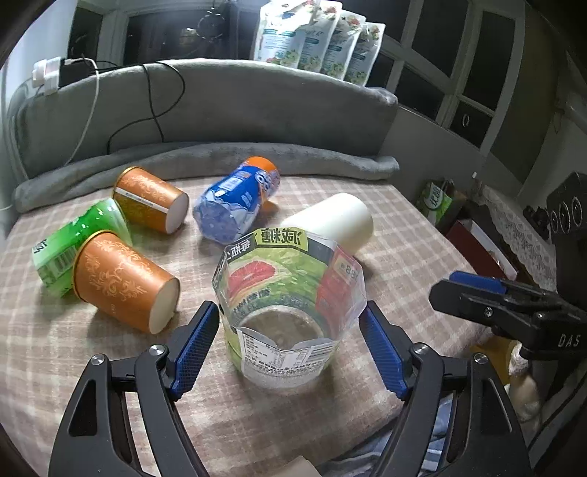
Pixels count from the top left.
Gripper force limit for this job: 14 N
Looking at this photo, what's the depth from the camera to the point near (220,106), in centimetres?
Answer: 31.5 cm or so.
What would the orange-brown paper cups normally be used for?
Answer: Holding drinks
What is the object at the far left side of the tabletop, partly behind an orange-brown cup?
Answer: It is a green can lying on its side.
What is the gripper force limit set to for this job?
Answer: 14 N
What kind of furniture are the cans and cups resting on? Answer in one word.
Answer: Table
